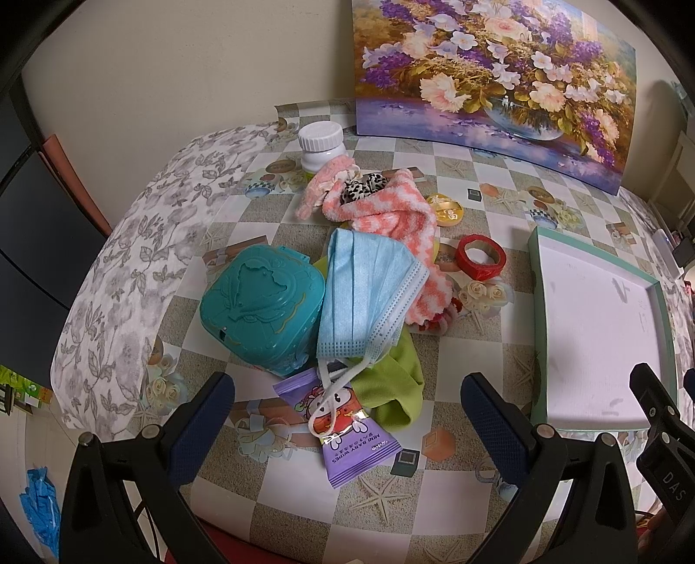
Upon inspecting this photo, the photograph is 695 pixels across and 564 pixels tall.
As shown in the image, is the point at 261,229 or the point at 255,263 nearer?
the point at 255,263

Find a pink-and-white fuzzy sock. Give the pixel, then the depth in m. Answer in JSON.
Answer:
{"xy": [391, 213], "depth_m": 0.238}

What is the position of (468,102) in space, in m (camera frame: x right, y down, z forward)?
(0.208, -0.336, 0.328)

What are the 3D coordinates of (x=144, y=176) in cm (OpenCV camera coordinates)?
(-74.4, -44.9, 69.5)

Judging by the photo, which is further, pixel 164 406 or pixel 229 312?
pixel 164 406

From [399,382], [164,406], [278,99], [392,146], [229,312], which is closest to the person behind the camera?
[229,312]

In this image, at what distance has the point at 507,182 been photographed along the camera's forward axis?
33.7 centimetres

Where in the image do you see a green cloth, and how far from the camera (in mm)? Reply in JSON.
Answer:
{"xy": [393, 391], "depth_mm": 186}

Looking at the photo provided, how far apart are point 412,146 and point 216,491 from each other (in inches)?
21.49

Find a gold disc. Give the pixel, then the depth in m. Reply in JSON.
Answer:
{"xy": [448, 211], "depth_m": 0.292}

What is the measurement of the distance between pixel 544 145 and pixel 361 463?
1.853ft

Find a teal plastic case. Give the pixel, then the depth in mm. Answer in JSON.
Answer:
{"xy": [261, 308], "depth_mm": 170}

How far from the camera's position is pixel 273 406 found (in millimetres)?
219

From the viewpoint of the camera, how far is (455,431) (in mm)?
194

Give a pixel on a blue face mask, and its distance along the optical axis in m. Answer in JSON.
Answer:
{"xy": [365, 291], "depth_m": 0.179}

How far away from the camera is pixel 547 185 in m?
0.33

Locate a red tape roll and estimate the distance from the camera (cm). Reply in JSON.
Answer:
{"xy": [480, 258], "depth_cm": 27.6}

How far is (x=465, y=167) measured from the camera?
0.36 m

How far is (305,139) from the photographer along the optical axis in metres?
0.25

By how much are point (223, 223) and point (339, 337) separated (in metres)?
0.27

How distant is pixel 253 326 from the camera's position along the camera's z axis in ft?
0.54

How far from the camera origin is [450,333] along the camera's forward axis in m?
0.24

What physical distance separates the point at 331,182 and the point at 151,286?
28.4 centimetres
